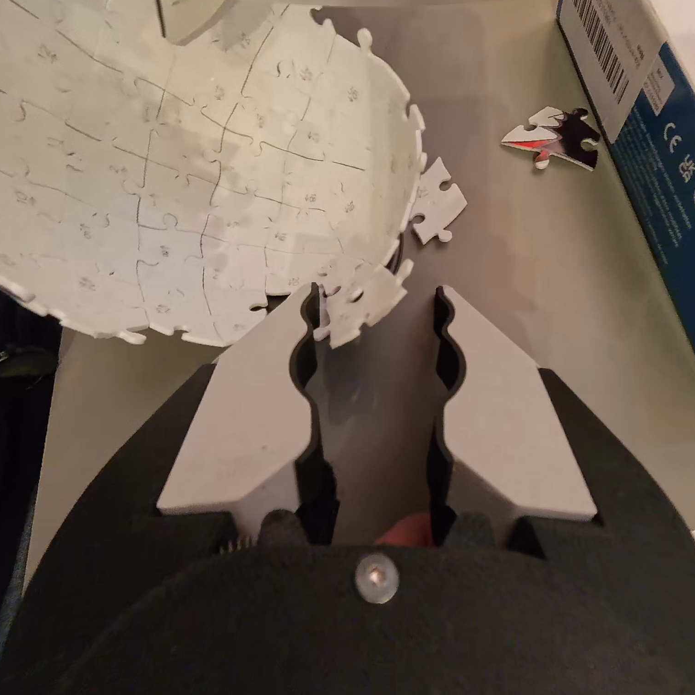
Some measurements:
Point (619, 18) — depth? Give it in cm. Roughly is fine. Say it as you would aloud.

Twelve centimetres

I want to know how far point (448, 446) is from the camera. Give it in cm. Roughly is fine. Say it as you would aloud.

Seven centimetres

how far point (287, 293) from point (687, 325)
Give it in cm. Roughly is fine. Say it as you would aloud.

Fifteen centimetres

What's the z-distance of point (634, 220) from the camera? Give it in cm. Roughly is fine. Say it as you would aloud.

Thirteen centimetres

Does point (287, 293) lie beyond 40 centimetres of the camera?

No

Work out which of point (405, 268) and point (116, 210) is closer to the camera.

Point (405, 268)

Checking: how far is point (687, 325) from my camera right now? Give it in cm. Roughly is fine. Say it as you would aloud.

Twelve centimetres

